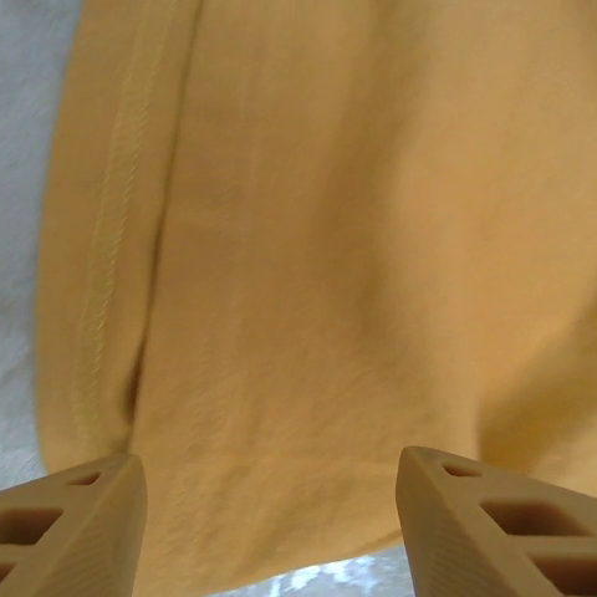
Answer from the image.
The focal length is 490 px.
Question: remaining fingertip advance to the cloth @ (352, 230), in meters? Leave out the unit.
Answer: 0.068

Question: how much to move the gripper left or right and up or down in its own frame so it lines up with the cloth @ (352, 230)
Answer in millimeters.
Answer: 25 to the right, then 26 up

